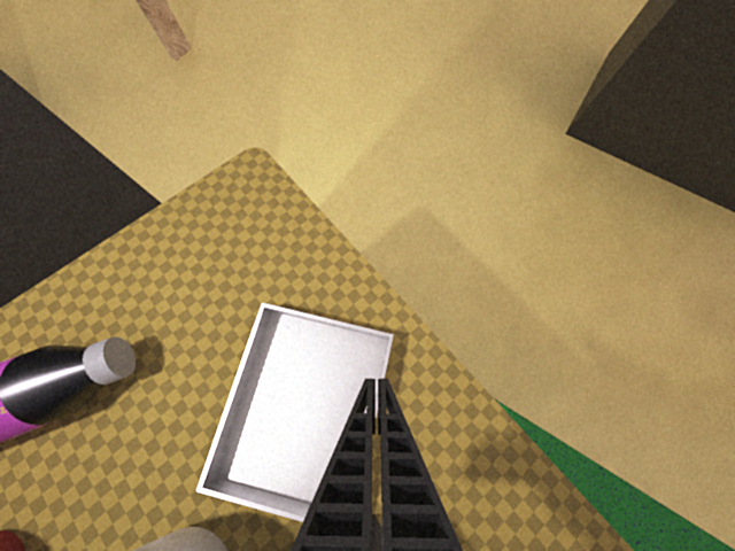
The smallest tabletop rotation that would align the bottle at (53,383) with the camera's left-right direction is 22 degrees.
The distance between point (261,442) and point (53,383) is 13.6 centimeters.
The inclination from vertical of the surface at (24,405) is 55 degrees.
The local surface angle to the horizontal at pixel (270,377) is 0 degrees.
